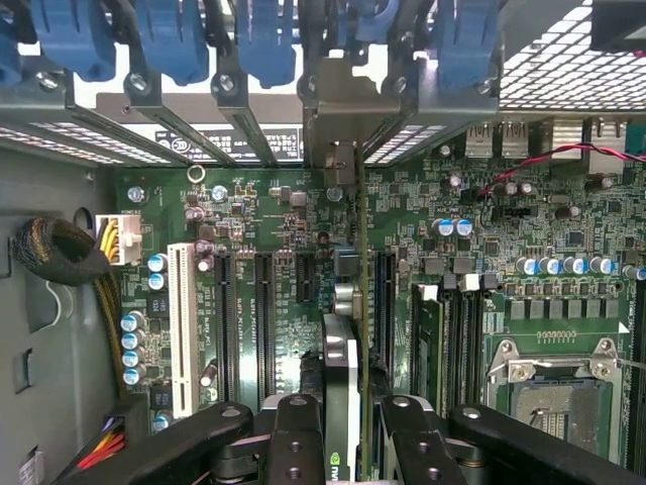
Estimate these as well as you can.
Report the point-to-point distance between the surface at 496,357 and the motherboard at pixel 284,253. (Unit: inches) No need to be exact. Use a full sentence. A string stretched from the surface at 496,357 to the motherboard at pixel 284,253 would measure 5 in.
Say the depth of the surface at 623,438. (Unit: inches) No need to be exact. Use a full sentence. The surface at 623,438 appears at a camera distance of 9 in.
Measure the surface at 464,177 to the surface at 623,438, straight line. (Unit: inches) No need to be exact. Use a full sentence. The vector from the surface at 464,177 to the surface at 623,438 has a length of 7 in.
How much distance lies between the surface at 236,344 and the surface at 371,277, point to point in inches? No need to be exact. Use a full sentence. Measured in 3D, the distance from the surface at 236,344 to the surface at 371,277 is 3 in.
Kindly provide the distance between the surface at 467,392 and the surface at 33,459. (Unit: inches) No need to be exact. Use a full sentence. The estimated distance from the surface at 33,459 to the surface at 467,392 is 8 in.
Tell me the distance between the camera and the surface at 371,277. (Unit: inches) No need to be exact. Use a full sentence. Relative to the camera, the surface at 371,277 sits at a depth of 8 in.
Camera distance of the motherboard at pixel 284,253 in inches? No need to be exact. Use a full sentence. The distance from the camera to the motherboard at pixel 284,253 is 8 in.
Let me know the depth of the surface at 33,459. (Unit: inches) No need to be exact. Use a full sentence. Seen from the camera, the surface at 33,459 lies at a depth of 6 in.
